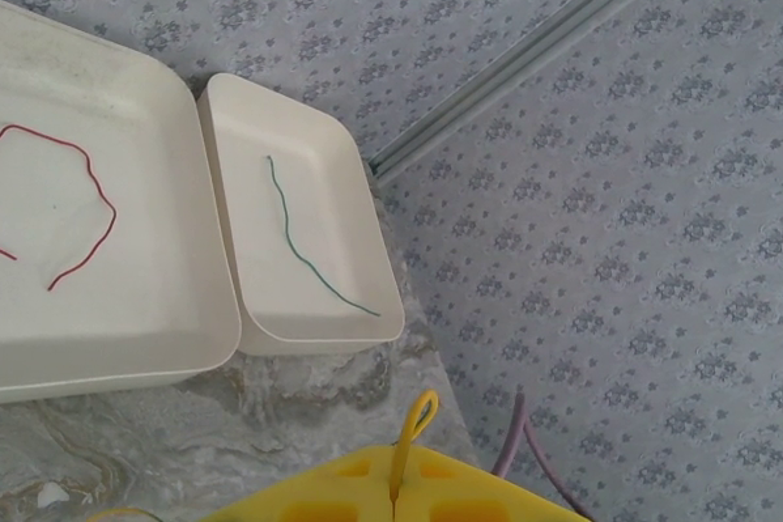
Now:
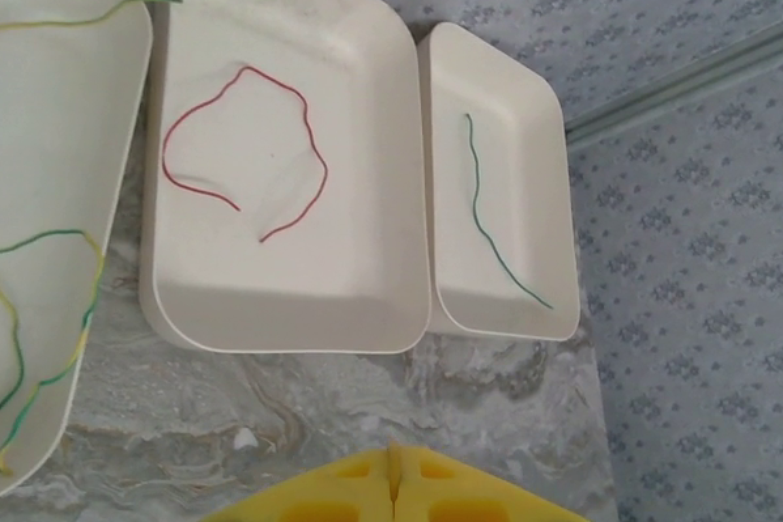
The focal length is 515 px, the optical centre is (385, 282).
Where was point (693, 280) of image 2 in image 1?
[505, 271]
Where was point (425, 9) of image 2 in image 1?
[199, 63]
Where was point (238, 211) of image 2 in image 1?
[15, 260]
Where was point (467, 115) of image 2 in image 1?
[268, 157]
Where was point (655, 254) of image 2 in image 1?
[470, 256]
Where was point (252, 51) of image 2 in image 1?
[18, 111]
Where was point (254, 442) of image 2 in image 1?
[64, 497]
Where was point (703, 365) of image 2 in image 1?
[530, 343]
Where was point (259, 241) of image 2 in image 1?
[46, 289]
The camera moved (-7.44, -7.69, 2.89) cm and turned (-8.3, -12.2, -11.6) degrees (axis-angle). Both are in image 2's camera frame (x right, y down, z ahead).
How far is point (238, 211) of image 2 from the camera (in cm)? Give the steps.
Match in image 1: (15, 260)
Lens distortion: small
Corrected for the turn = (15, 260) rotated by (8.3, 12.2, 11.6) degrees = (171, 134)
Disparity in y = 134 - 211 = -77 px
Pixels from centre = 134 - 282 = -148 px
Depth = (focal length * move down - pixels from centre * move ahead) / disparity = (515 * (-7.69) - (-148) * 2.89) / (-77) = (-3960.35 - (-427.72)) / (-77) = -3532.63 / (-77) = 45.9 cm
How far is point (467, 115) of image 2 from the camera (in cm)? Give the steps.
Match in image 1: (268, 157)
Lens distortion: small
Corrected for the turn = (268, 157) rotated by (8.3, 12.2, 11.6) degrees = (412, 67)
Disparity in x = 412 - 467 = -55 px
Pixels from centre = 412 - 385 = 27 px
Depth = (focal length * move right - pixels from centre * move ahead) / disparity = (515 * (-7.44) - 27 * 2.89) / (-55) = (-3831.6 - 78.03) / (-55) = -3909.63 / (-55) = 71.1 cm
